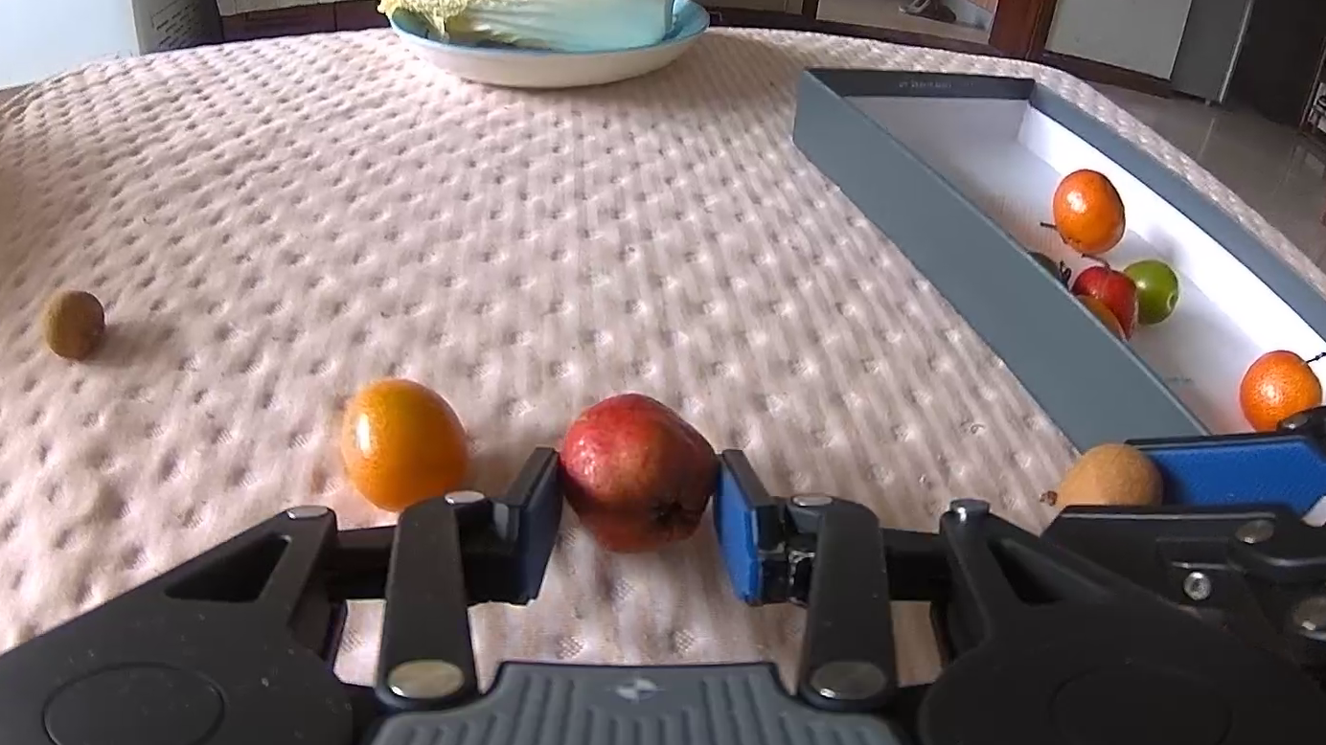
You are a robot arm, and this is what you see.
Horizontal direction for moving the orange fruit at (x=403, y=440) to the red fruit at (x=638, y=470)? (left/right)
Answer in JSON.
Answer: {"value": "right"}
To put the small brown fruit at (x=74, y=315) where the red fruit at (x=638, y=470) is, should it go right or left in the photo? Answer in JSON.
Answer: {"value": "right"}
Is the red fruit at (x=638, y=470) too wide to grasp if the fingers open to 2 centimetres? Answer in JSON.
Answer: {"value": true}
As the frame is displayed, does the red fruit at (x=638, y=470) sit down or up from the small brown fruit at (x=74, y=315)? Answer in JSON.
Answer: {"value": "down"}
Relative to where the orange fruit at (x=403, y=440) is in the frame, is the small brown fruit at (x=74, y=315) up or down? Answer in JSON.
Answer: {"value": "up"}
